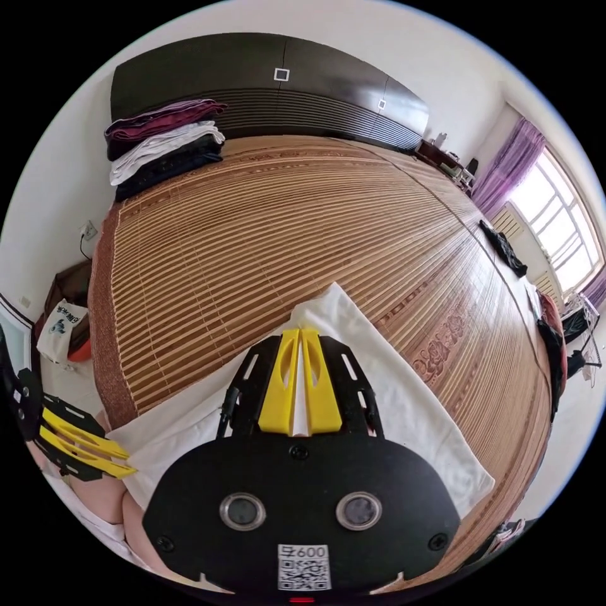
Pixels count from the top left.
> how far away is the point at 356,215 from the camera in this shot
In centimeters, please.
Seen from the camera, the point at 356,215 lies at a depth of 39.8cm.
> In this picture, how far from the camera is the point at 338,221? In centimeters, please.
The camera is separated from the point at 338,221 by 37.3cm.
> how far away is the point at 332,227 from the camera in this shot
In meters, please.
Looking through the camera, the point at 332,227 is about 0.360m away.
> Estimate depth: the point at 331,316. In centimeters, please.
In this image, the depth of the point at 331,316 is roughly 25.7cm.
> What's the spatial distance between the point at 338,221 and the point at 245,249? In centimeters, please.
Between the point at 338,221 and the point at 245,249, the distance is 22.1cm.
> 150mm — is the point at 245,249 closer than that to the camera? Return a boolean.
false
